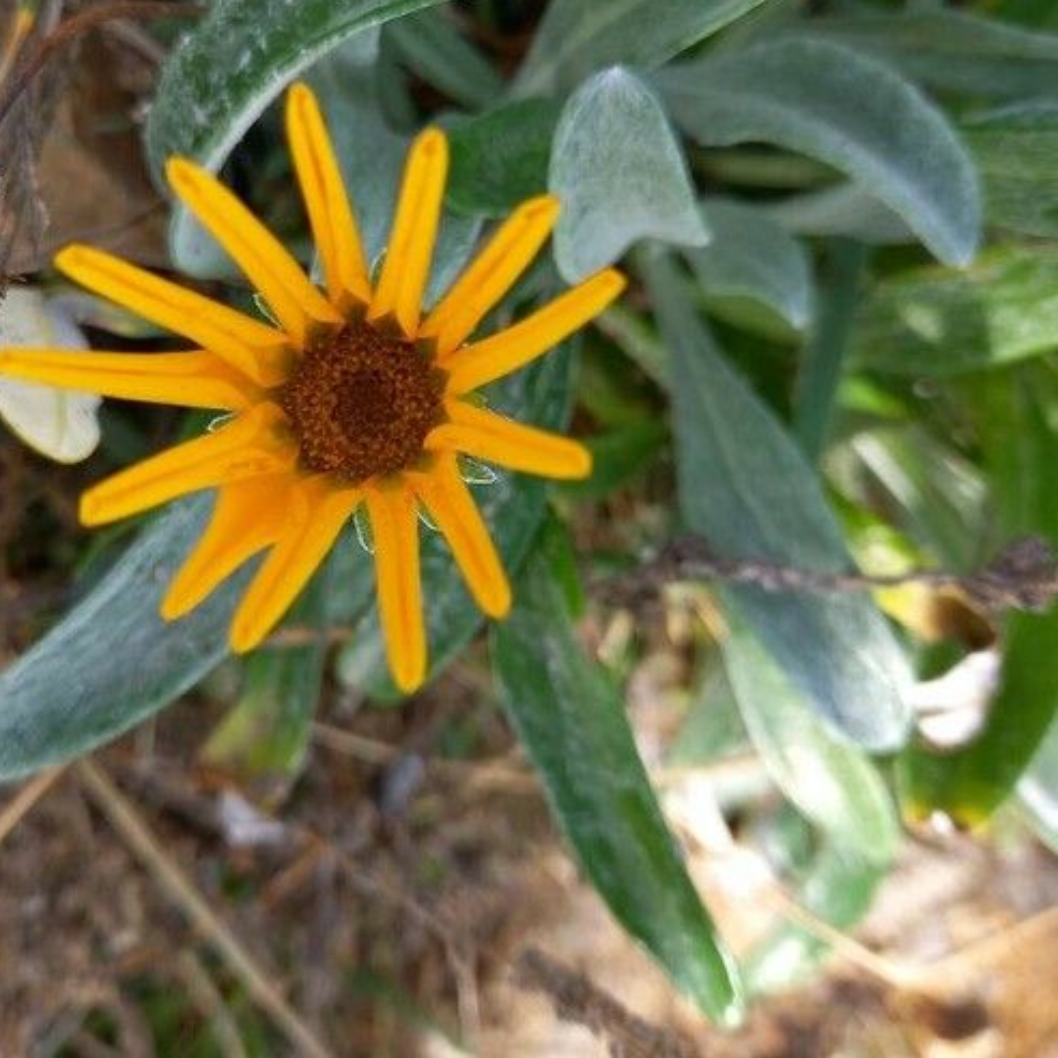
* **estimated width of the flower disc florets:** 13 millimeters
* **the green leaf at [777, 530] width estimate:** 12 millimeters
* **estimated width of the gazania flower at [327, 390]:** 46 millimeters
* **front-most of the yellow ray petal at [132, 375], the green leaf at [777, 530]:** The yellow ray petal
